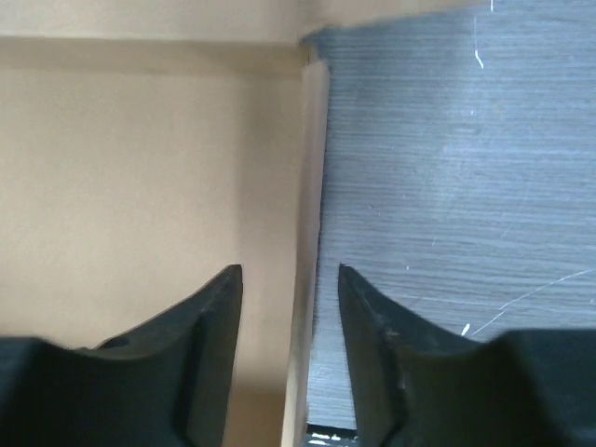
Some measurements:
What's the depth to the surface at [120, 245]? Give it in inches. A rough figure will do. Spell it out. Nine inches.
What's the depth to the surface at [392, 330]? Give it in inches. A rough figure will do. Spell it out. Three inches.
What's the depth to the surface at [237, 317]? Give it in inches. A rough figure will do. Spell it out. Five inches.
What's the depth to the surface at [425, 162]? Give it in inches. A rough figure will do. Spell it out. Seven inches.
